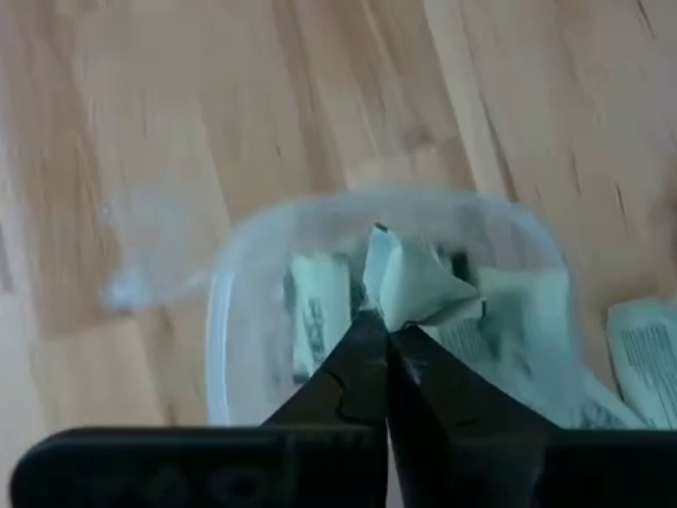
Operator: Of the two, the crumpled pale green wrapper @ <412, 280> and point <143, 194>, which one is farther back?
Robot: Point <143, 194>.
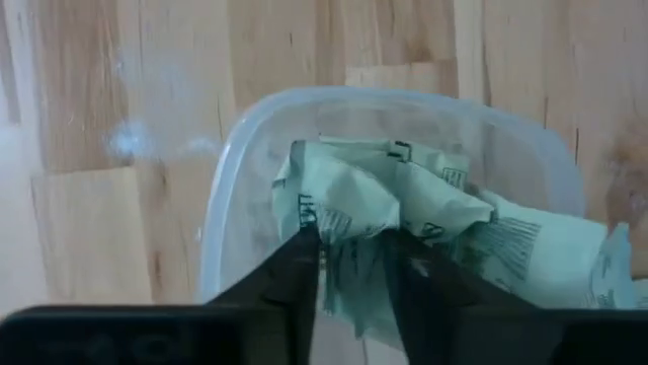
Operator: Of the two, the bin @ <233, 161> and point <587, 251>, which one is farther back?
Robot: The bin @ <233, 161>.
